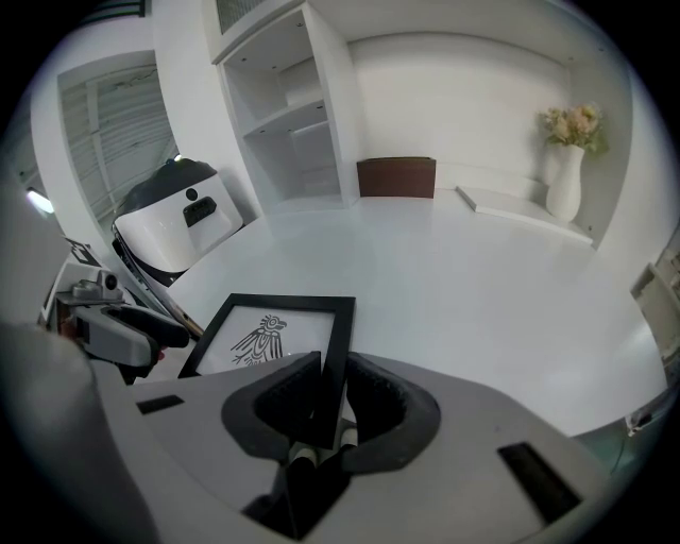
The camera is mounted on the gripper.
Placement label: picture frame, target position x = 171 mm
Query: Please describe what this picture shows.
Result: A gripper in the foreground reaches over a glossy white table toward a black-framed drawing of a bird, with white shelves, a brown rectangular object and a white vase of flowers behind, and a black-and-white machine and another gripper to the left.
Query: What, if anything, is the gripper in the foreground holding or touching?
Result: The gripper appears to be grasping the edge of a black picture frame.
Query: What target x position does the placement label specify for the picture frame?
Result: The label specifies a target x position of 171 mm.
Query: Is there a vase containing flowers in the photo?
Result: Yes, there is.
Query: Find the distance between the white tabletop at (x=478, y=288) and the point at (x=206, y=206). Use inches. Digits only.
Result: 34.6
